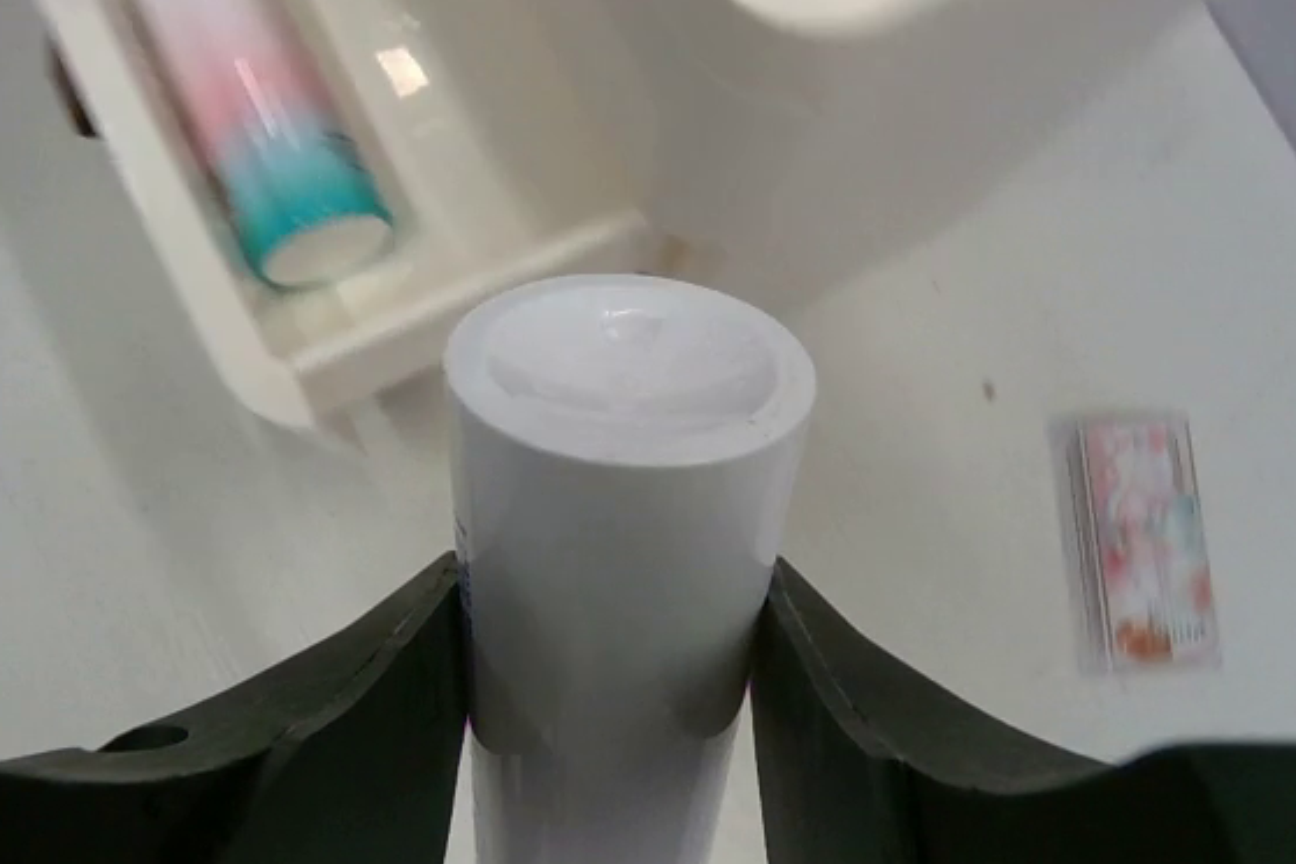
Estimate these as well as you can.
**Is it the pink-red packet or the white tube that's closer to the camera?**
the white tube

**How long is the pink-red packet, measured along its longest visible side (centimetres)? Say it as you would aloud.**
twelve centimetres

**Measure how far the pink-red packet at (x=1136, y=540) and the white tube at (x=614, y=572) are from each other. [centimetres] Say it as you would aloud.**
thirty-eight centimetres

